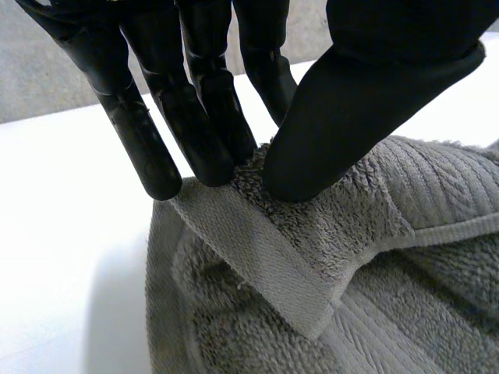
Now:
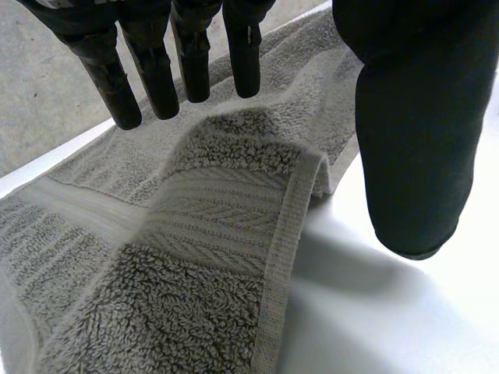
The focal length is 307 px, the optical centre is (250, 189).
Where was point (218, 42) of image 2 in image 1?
[321, 42]
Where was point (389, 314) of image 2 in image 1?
out of view
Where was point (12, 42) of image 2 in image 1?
out of view
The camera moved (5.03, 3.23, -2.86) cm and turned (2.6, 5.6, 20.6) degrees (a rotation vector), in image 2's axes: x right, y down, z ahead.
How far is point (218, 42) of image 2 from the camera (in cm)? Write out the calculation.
In image 1: (321, 42)
Lens distortion: small
Without the rotation = (321, 42) rotated by (-2.6, -5.6, -20.6) degrees = (238, 50)
Disparity in x = 238 − 218 = 20 px
Pixels from centre = 238 − 250 = -12 px
Depth = (focal length × move right − pixels from centre × move ahead) ÷ disparity = (307 × 5.03 − (-12) × (-2.86)) ÷ 20 = (1544.21 − 34.32) ÷ 20 = 1509.89 ÷ 20 = 75.5 cm
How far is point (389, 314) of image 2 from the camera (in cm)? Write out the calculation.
In image 1: out of view, so can't triangulate
Depth by eye ≈ 20.0 cm
